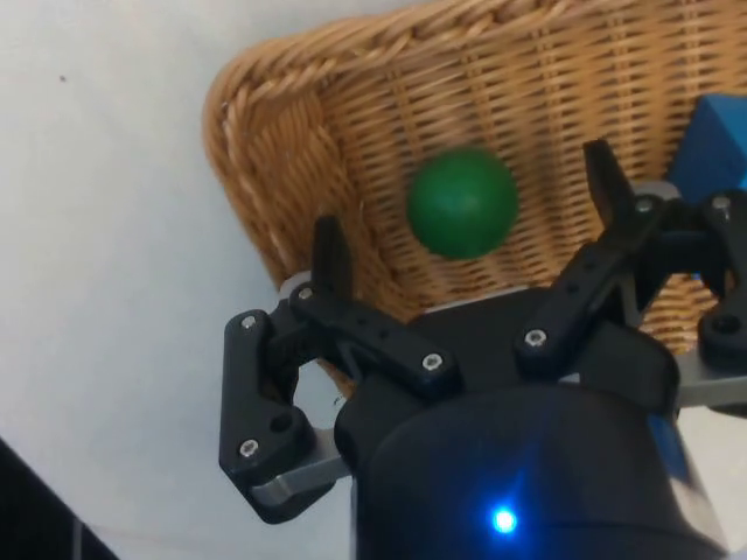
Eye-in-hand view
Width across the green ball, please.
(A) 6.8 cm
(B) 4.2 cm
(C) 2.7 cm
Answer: (B) 4.2 cm
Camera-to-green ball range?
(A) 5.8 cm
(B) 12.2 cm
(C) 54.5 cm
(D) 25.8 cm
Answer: (D) 25.8 cm
